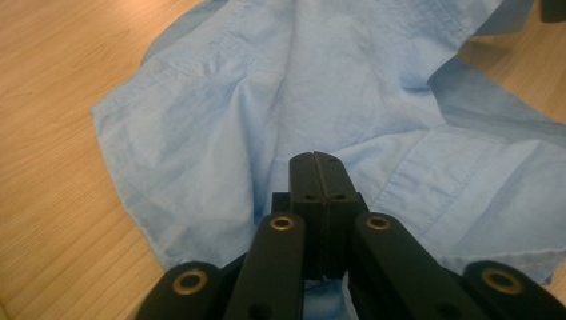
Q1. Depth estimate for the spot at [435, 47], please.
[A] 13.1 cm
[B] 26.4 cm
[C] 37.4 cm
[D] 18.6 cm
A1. [D] 18.6 cm

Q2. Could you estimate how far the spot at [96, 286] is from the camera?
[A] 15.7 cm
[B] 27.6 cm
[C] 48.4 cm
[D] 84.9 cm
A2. [A] 15.7 cm

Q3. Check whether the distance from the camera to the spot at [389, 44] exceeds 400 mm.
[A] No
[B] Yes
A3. [A] No

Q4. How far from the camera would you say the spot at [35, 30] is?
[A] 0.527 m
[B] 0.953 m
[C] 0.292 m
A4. [C] 0.292 m

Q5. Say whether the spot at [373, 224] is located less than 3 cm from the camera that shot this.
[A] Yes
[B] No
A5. [B] No

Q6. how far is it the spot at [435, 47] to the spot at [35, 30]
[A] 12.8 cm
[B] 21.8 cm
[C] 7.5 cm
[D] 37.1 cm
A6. [D] 37.1 cm

